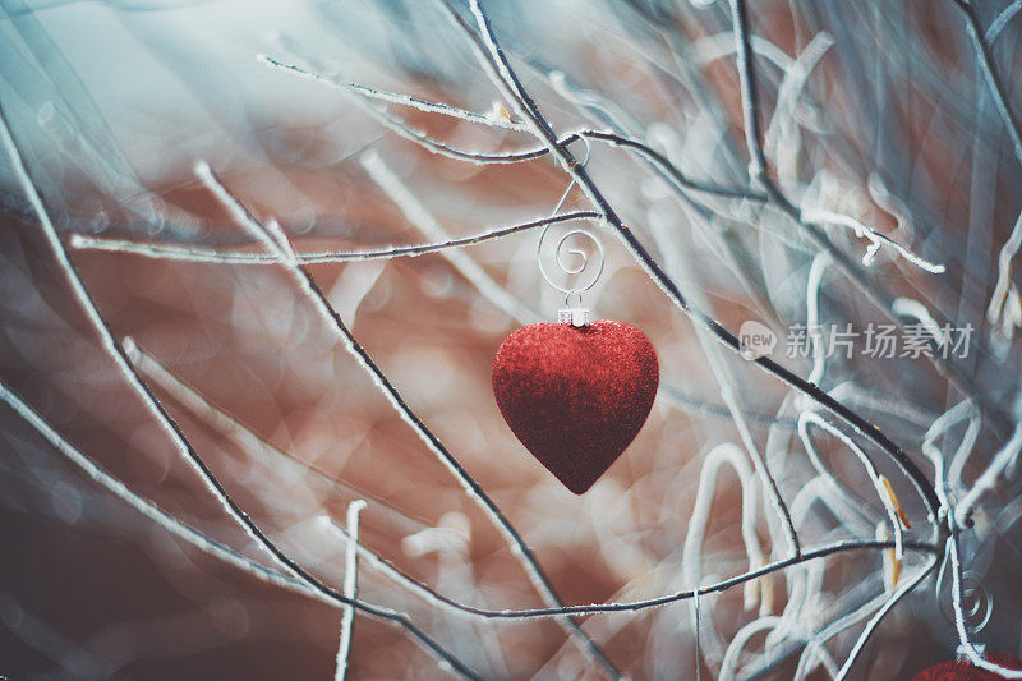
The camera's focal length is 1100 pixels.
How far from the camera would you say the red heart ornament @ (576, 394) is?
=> Approximately 378 millimetres.
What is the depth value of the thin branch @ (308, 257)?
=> Approximately 311 millimetres.
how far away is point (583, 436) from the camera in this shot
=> Approximately 383 millimetres.
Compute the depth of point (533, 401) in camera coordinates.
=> Approximately 381 millimetres.
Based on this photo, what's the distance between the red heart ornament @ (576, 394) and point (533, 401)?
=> Approximately 16 millimetres.
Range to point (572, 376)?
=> Approximately 378 millimetres.
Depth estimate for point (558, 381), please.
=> Approximately 378 millimetres.
